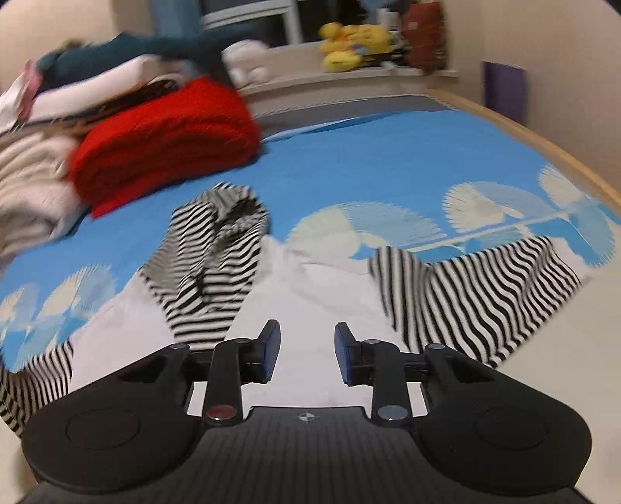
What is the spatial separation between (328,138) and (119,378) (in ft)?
2.77

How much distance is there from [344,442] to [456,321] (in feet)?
1.07

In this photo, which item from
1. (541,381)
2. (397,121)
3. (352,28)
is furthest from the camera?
(352,28)

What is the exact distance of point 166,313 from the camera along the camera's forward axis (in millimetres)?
400

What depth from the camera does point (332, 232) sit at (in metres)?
0.48

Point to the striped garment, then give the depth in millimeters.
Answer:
(209, 271), 424 millimeters

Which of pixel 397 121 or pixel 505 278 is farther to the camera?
pixel 397 121

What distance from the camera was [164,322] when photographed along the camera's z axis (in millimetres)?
388

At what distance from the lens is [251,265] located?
431 millimetres

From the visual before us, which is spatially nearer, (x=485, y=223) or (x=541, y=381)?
(x=541, y=381)

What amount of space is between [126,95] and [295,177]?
1.853 ft

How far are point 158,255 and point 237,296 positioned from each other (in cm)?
20.2

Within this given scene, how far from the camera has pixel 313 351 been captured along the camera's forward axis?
1.067ft

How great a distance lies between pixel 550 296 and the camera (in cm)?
30.7

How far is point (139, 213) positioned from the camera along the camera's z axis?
2.190 feet

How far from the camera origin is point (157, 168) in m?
0.69

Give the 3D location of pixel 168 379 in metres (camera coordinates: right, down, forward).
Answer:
(-0.038, 0.032, 0.067)

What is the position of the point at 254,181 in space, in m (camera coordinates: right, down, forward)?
(-0.128, -0.191, 0.672)
